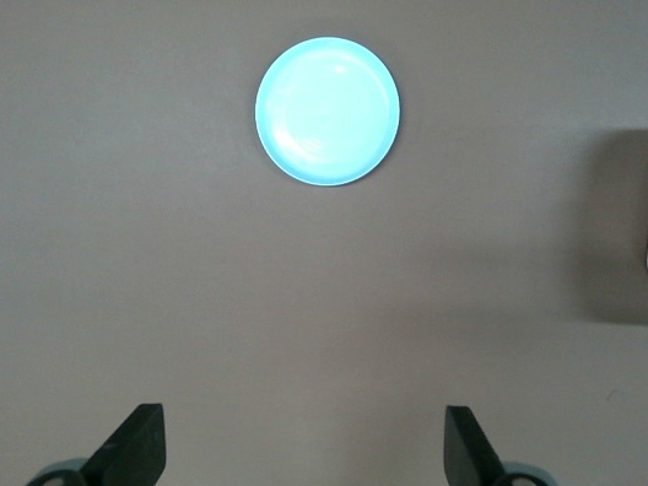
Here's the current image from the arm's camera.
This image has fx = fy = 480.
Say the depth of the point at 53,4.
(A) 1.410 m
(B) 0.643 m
B
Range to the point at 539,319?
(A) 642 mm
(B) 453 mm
A
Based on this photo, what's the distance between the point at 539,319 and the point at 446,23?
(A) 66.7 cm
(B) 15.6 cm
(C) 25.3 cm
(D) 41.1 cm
D
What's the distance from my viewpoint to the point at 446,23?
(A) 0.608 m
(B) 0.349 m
A
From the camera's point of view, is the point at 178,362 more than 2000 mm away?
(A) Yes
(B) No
B
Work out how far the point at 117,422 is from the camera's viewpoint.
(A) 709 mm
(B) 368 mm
A
